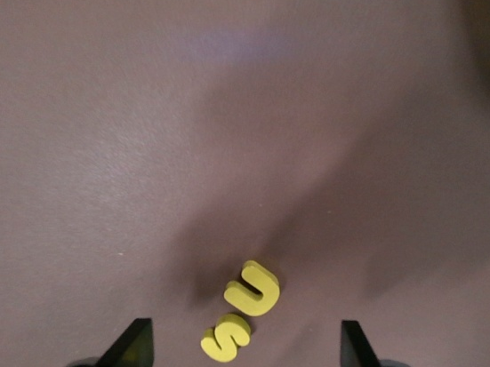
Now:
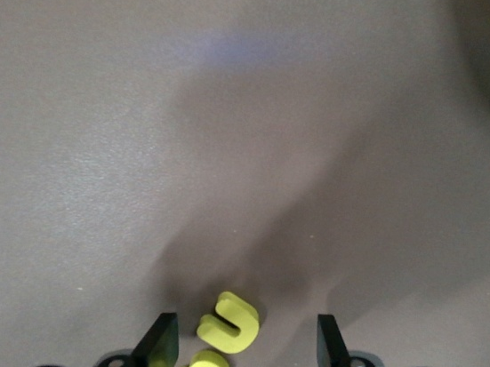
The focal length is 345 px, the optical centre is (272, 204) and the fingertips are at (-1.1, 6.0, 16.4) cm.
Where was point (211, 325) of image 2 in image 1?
[236, 290]
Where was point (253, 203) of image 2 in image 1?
[277, 181]
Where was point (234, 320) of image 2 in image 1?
[258, 285]
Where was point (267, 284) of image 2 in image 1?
[287, 255]
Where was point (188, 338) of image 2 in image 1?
[214, 301]
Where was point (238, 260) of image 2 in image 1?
[262, 232]
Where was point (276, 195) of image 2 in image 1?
[298, 174]
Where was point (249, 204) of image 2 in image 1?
[273, 182]
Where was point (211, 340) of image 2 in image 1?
[236, 303]
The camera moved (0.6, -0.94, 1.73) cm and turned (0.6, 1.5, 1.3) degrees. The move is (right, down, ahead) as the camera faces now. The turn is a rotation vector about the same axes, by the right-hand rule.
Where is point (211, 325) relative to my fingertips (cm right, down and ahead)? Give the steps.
In image 1: (236, 290)
Lens distortion: small
With the camera's turn undone = (236, 290) rotated by (-0.6, -1.5, -1.3) degrees = (229, 295)
Shift in y = 295 - 325 = -30 px
Pixels from centre = 295 - 204 = 91 px
Depth = (focal length × move down - pixels from centre × move ahead) / shift = (345 × (-0.94) - 91 × 1.73) / (-30) = (-324.3 - 157.43) / (-30) = -481.73 / (-30) = 16.1 cm
Right of the camera = (x - centre x) × depth / focal length = (211 - 272) × 16.1 / 345 = -2.8 cm
Down from the camera = (y - centre y) × depth / focal length = (325 - 204) × 16.1 / 345 = 5.6 cm
From the fingertips = (right, down, depth) - fingertips = (-2.8, 5.6, 16.1) - (-1.1, 6.0, 16.4) = (-1.7, -0.4, -0.3) cm
Between the fingers? yes
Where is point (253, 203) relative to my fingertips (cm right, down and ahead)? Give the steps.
In image 1: (277, 181)
Lens distortion: small, but the shift is too small to rely on once the turn is undone
Depth by eye ≈ 14.8 cm
Right of the camera = (x - centre x) × depth / focal length = (253 - 272) × 14.8 / 345 = -0.8 cm
Down from the camera = (y - centre y) × depth / focal length = (203 - 204) × 14.8 / 345 = 0.0 cm
From the fingertips = (right, down, depth) - fingertips = (-0.8, 0.0, 14.8) - (-1.1, 6.0, 16.4) = (0.3, -6.0, -1.6) cm
Between the fingers? no
